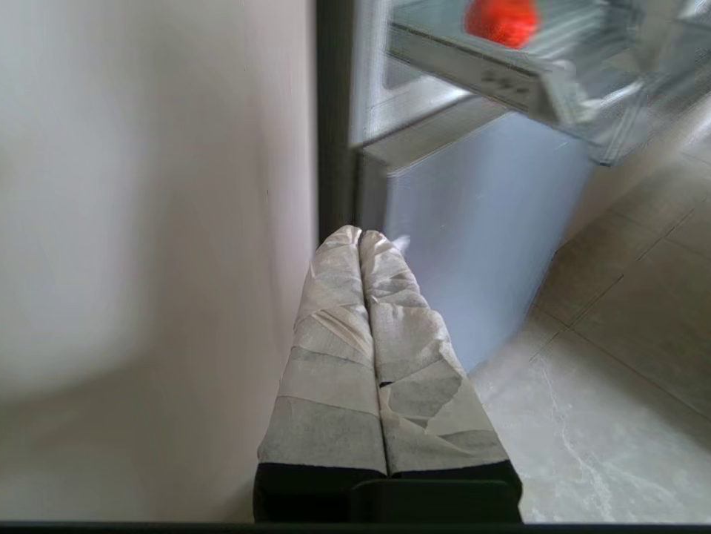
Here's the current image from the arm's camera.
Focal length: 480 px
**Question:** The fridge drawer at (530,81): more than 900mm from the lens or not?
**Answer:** no

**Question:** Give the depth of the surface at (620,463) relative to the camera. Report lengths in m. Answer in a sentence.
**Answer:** The surface at (620,463) appears at a camera distance of 1.134m.

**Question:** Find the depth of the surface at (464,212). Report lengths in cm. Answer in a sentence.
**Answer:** In this image, the depth of the surface at (464,212) is roughly 67.2cm.

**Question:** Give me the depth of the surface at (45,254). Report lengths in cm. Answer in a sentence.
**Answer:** Looking through the camera, the surface at (45,254) is about 36.5cm away.

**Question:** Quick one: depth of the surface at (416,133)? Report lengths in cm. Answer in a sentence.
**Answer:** From the lens, the surface at (416,133) is about 56.6cm away.

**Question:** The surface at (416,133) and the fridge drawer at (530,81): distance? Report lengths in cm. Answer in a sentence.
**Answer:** The distance of the surface at (416,133) from the fridge drawer at (530,81) is about 15.1cm.

